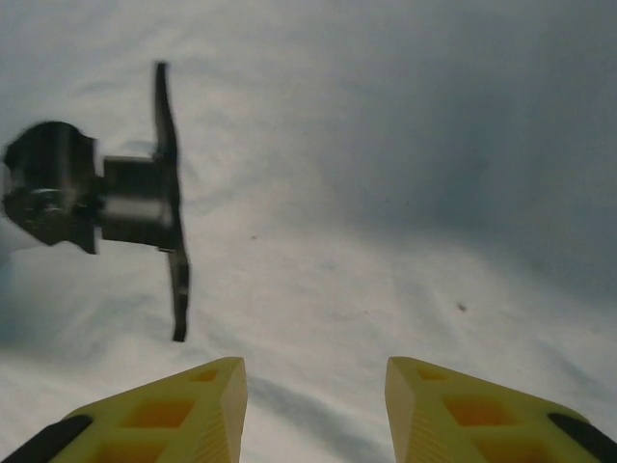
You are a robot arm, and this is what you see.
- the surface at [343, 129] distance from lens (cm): 13.7
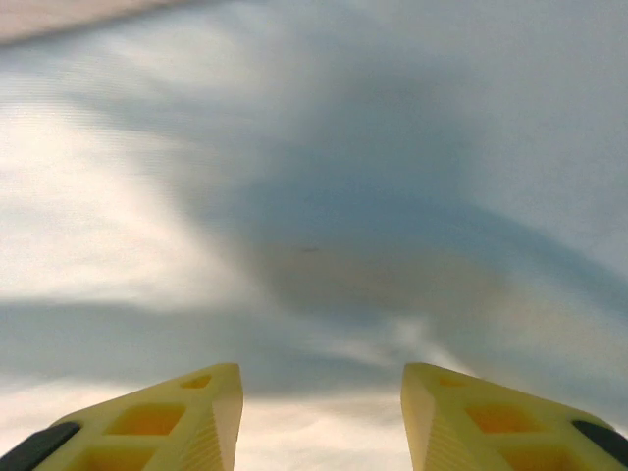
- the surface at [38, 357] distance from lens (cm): 13.2
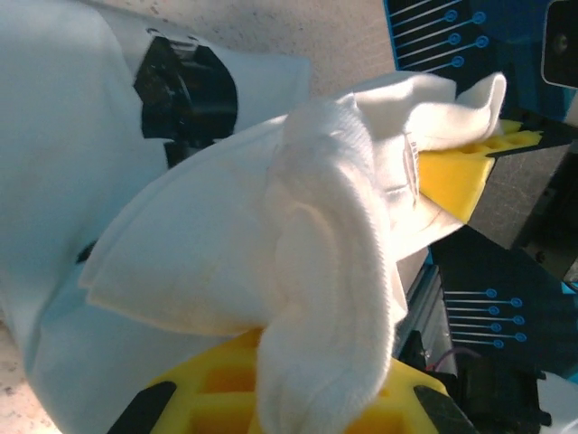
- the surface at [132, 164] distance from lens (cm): 16.4
